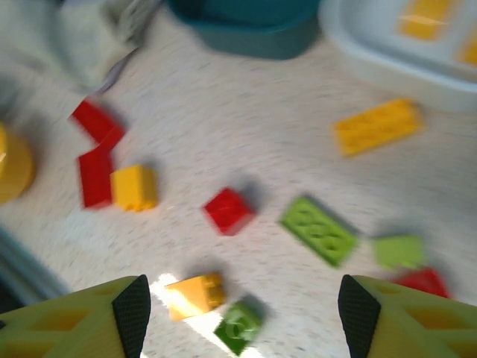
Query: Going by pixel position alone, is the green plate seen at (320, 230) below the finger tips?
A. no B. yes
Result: A. no
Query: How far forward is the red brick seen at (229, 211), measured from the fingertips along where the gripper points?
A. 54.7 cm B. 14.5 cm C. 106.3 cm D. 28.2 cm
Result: B. 14.5 cm
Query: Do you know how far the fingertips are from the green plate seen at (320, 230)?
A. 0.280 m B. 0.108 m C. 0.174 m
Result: C. 0.174 m
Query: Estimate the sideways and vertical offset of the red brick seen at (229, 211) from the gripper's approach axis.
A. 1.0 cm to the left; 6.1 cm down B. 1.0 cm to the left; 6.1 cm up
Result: A. 1.0 cm to the left; 6.1 cm down
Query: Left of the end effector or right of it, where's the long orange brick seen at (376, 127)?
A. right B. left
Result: A. right
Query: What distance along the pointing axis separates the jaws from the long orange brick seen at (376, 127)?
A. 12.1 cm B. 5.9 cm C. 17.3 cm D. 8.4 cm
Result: C. 17.3 cm
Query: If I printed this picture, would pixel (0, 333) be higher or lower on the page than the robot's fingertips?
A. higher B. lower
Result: B. lower
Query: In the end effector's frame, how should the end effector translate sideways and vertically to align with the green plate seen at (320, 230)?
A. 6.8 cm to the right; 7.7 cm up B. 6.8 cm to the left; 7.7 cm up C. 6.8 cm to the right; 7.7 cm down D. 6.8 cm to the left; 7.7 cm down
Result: C. 6.8 cm to the right; 7.7 cm down
